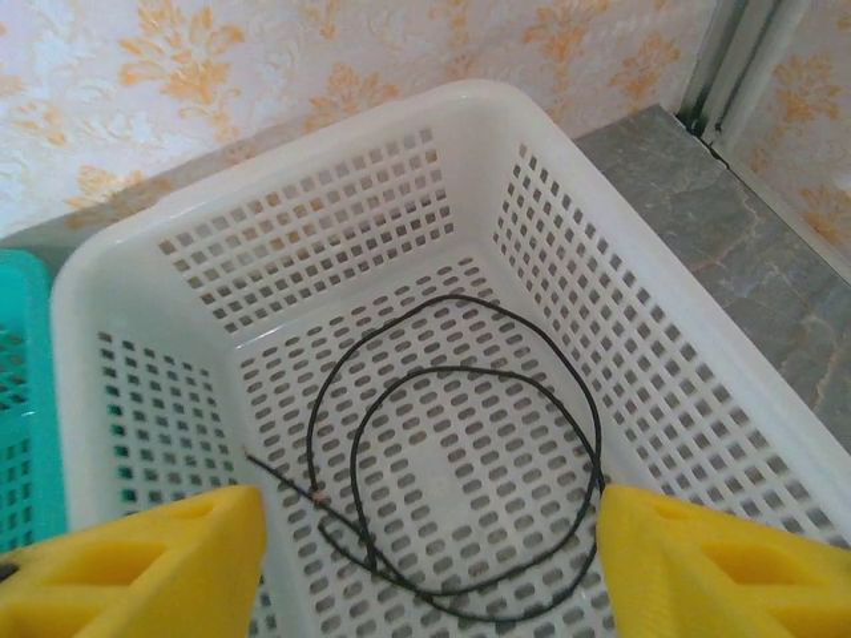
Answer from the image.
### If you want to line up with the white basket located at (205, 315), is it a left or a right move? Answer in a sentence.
For alignment with the white basket located at (205, 315), the direction of travel is left.

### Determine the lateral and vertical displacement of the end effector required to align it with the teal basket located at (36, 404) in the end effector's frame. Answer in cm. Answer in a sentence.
The sideways and vertical offset from the gripper's axis to the teal basket located at (36, 404) is 17.4 centimetres to the left and 6.2 centimetres down.

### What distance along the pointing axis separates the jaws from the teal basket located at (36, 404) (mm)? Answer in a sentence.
Depth-wise, along the approach, the teal basket located at (36, 404) lies in front of the fingers by 117 millimetres.

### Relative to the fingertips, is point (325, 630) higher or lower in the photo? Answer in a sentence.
Point (325, 630) is lower in the photo.

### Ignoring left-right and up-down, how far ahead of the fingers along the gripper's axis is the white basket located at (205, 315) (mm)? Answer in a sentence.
Along where the gripper points, the separation between its tips and the white basket located at (205, 315) is 214 millimetres.

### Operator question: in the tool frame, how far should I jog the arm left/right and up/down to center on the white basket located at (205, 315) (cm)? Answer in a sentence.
In gripper coordinates, pointing the fingers straight at the white basket located at (205, 315) calls for a shift of 13.7 centimetres to the left and 6.6 centimetres down.

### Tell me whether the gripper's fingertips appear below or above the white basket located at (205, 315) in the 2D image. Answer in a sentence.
In the 2D image, the gripper's fingertips are below the white basket located at (205, 315).

